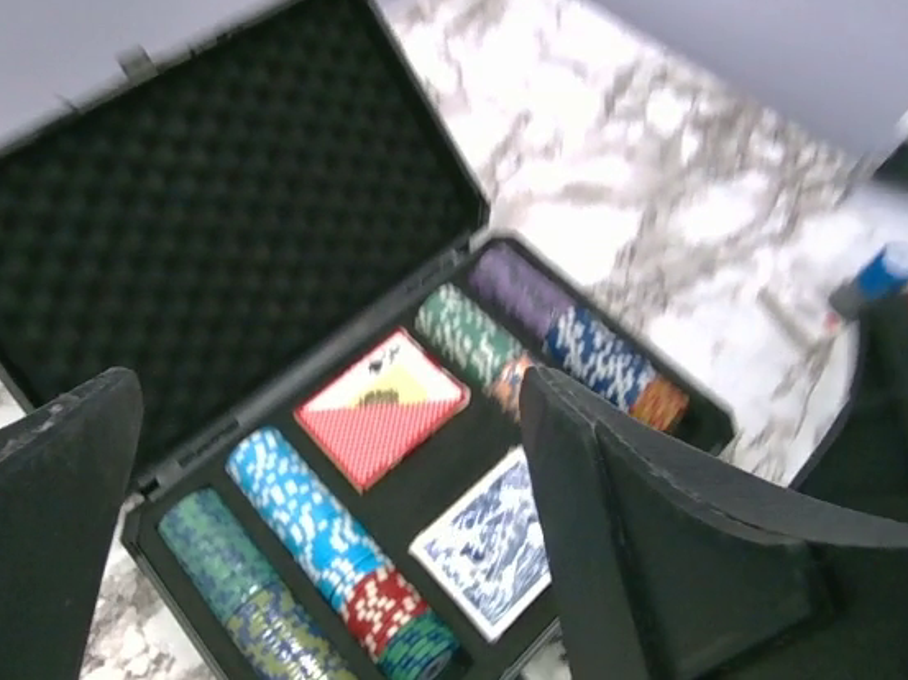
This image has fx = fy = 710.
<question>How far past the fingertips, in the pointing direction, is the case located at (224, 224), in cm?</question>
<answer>The fingertips would draw level with the case located at (224, 224) after a forward move of 25.3 centimeters.</answer>
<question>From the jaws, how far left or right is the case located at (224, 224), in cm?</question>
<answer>To line the gripper up with the case located at (224, 224), it needs to move 8.4 centimeters left.</answer>
